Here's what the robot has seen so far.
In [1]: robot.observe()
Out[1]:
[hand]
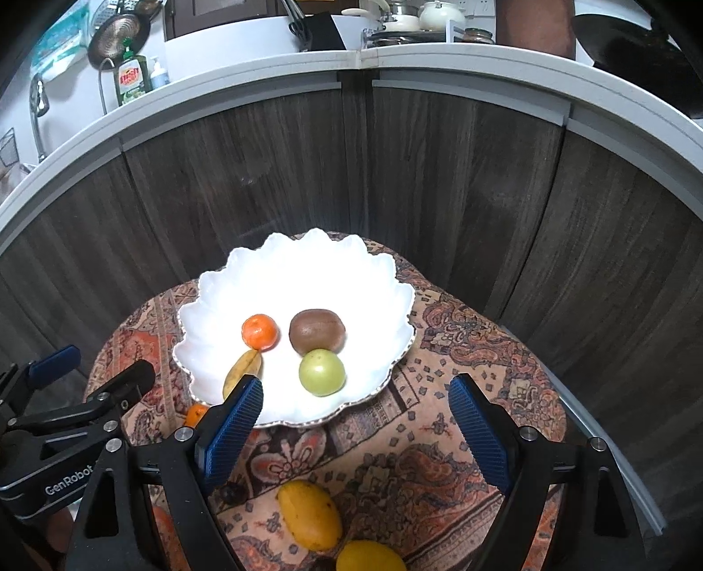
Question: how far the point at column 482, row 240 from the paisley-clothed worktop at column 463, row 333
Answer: approx. 14.1 cm

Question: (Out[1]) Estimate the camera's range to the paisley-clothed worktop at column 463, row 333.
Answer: approx. 32.4 cm

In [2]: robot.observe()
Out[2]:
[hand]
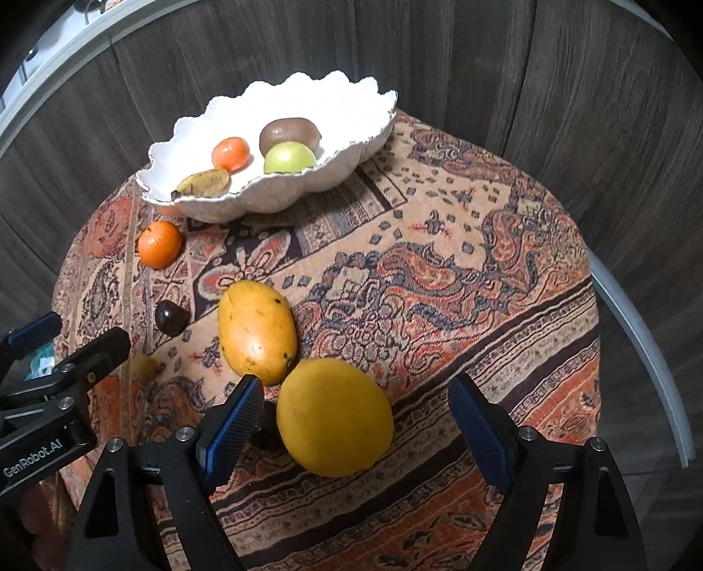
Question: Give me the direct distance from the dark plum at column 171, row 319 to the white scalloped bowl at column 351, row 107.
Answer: approx. 29.8 cm

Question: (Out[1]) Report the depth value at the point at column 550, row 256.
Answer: approx. 27.1 cm

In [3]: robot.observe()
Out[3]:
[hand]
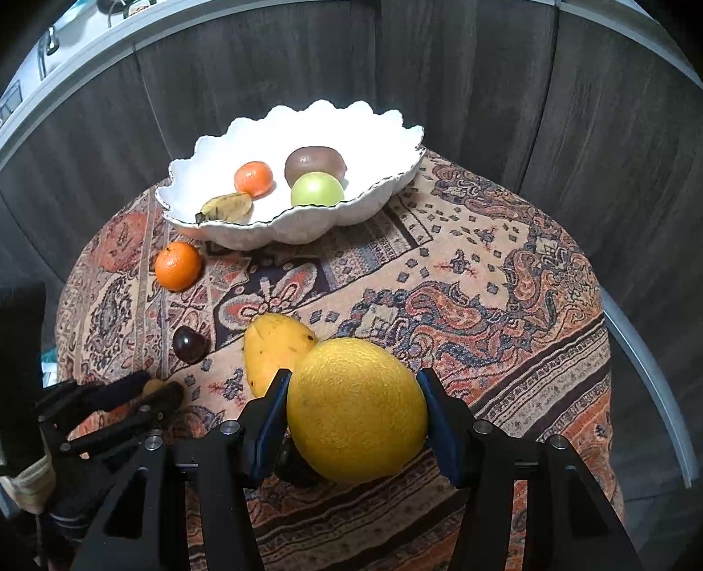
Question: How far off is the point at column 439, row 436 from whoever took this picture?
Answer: approx. 7.5 cm

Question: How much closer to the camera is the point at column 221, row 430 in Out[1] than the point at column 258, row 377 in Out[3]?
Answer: 6.9 cm

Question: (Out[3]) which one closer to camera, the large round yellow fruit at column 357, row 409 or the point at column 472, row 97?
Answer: the large round yellow fruit at column 357, row 409

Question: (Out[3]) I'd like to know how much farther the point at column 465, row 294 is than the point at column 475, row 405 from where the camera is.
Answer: approx. 5.3 cm

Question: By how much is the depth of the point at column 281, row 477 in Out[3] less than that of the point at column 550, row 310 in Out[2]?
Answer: 5.1 cm

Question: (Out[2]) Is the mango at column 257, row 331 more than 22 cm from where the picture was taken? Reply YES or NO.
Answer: NO

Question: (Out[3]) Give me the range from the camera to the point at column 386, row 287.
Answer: approx. 21.1 cm

